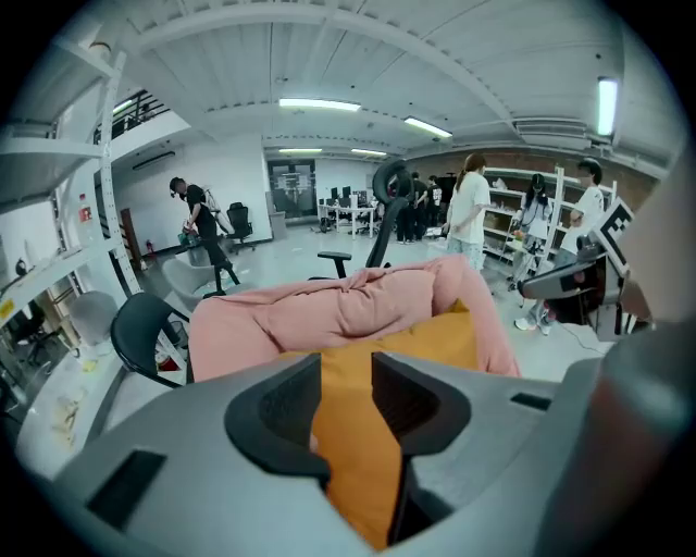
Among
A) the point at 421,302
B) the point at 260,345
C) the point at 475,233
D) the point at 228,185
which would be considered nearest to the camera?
the point at 260,345

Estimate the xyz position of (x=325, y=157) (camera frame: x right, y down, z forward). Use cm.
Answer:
(-65.4, -379.1, 453.8)

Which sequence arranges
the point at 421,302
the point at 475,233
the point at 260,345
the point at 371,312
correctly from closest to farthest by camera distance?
the point at 260,345 → the point at 371,312 → the point at 421,302 → the point at 475,233

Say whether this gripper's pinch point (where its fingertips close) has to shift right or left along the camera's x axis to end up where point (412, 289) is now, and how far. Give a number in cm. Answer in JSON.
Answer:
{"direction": "right", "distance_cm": 13.4}

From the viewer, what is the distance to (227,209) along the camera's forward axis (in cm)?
325.2

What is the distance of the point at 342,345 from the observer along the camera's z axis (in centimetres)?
27.5

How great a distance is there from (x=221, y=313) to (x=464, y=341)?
1.415ft

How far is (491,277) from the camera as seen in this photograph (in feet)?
6.998

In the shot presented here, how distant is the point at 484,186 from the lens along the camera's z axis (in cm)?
115.2

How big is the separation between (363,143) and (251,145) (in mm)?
3325

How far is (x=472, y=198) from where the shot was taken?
1.243 metres

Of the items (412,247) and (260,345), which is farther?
(412,247)

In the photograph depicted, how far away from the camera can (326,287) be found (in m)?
0.313

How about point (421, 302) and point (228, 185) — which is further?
point (228, 185)

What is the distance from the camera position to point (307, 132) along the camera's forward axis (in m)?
3.478

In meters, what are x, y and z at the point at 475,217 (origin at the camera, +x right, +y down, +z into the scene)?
(1.216, -0.559, 1.264)

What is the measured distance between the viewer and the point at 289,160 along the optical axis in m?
4.234

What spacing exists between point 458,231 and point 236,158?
4.577m

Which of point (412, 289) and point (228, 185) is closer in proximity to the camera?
point (412, 289)

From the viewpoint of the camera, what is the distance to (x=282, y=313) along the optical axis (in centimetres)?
26.5

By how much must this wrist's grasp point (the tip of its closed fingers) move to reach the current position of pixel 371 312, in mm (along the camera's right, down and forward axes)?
(38, 13, 185)

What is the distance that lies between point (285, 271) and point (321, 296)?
8.069 ft

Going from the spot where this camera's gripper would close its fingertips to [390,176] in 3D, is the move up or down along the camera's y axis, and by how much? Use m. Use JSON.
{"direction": "up", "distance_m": 0.413}

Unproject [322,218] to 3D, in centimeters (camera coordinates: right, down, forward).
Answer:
(-74.9, -183.1, 496.6)

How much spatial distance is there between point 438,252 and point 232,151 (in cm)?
470.7

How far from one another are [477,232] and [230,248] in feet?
15.109

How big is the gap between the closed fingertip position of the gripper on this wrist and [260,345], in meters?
0.205
